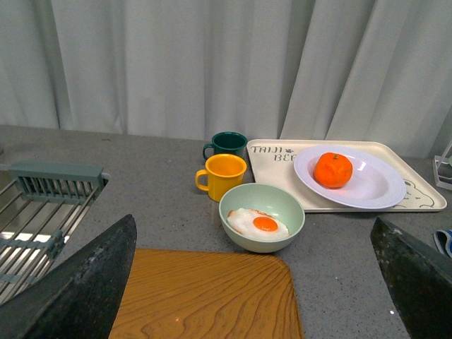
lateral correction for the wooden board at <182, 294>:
Left: 6.6 cm
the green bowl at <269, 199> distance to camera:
50.5 cm
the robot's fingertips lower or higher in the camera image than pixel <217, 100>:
Lower
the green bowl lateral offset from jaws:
Right: 6.9 cm
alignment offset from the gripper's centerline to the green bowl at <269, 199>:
Right: 6.9 cm; down: 22.6 cm
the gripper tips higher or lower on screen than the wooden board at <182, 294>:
Higher
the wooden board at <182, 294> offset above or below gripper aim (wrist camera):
Down: 25.4 cm
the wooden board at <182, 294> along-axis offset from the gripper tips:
16.0 cm
